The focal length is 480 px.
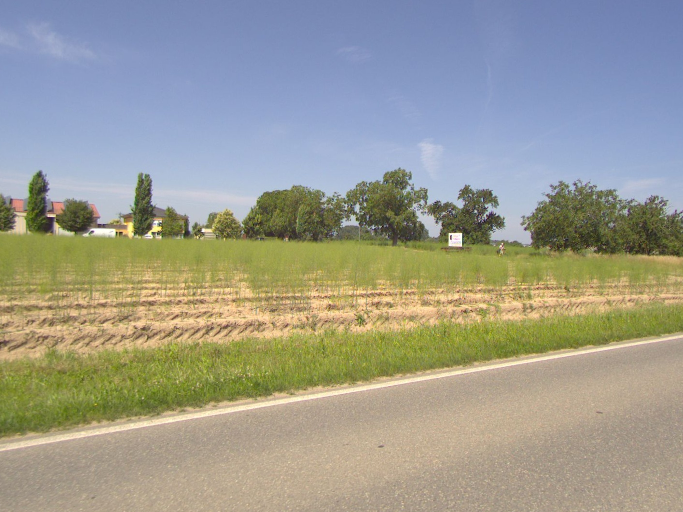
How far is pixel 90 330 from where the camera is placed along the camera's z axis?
300 inches

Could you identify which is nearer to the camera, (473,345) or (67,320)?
(473,345)

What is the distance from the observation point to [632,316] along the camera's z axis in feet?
37.9

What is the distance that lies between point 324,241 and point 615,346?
47.8 metres

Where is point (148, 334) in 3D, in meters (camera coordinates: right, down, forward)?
(-3.41, 1.34, 8.17)

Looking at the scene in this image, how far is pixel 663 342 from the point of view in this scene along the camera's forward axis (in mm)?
8562

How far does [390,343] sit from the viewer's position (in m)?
7.66

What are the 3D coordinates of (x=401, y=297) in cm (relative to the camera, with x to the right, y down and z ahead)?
(175, 120, 1430)

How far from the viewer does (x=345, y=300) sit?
13.2 metres

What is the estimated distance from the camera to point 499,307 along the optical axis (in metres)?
13.5

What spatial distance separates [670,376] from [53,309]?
1041 centimetres

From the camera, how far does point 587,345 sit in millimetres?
8145

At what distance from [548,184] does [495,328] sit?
51.1 meters

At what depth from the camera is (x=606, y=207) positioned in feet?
173

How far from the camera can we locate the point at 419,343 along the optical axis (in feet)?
23.3

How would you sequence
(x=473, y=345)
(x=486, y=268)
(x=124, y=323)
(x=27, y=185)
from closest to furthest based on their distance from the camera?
(x=473, y=345) → (x=124, y=323) → (x=486, y=268) → (x=27, y=185)

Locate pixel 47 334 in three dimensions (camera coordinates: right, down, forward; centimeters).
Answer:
(-473, 122, 731)

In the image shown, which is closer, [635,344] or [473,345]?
[473,345]

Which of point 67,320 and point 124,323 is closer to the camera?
point 124,323

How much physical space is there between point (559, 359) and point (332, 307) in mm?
5114

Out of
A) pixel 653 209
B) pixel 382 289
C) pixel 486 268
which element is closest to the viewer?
pixel 382 289

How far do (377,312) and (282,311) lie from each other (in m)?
2.29

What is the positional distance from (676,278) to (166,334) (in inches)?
1163
